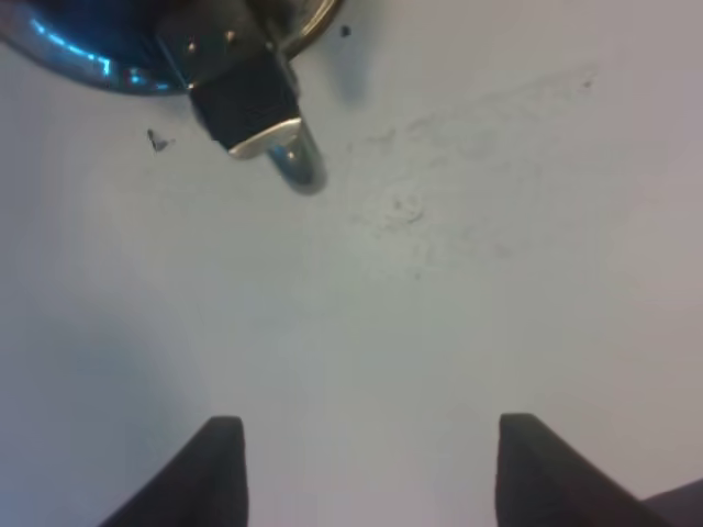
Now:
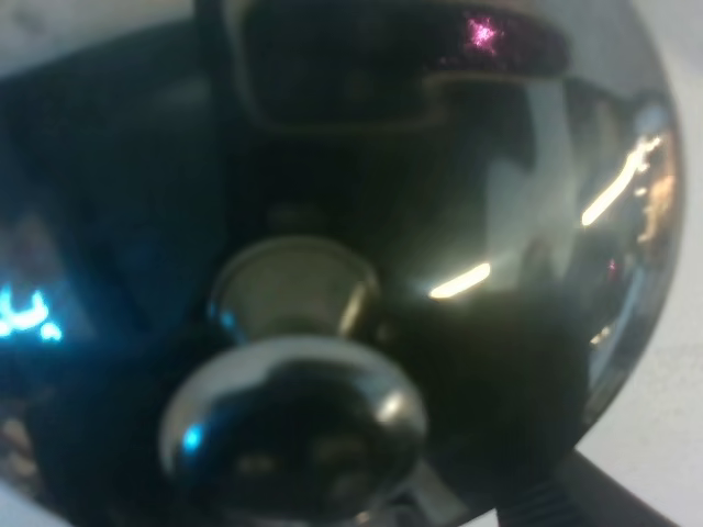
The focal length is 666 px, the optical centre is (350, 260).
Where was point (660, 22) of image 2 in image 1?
out of view
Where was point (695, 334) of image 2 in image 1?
[558, 64]
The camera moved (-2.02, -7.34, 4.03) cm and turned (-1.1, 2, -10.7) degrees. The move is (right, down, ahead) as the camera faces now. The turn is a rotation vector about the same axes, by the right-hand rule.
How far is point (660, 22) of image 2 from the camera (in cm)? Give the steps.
Match in image 1: out of view, so can't triangulate
Depth ~ 14.1 cm
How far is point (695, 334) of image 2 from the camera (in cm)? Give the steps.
Match in image 1: (558, 64)
Lens distortion: small
With the camera's turn undone = (558, 64) rotated by (1.1, -2, 10.7) degrees = (567, 92)
Parallax in y = 92 - 334 = -242 px
Pixels from centre = 92 - 260 = -168 px
Depth = (focal length * move down - pixels from centre * move ahead) / parallax = (666 * (-7.34) - (-168) * 4.03) / (-242) = (-4888.44 - (-677.04)) / (-242) = -4211.4 / (-242) = 17.4 cm
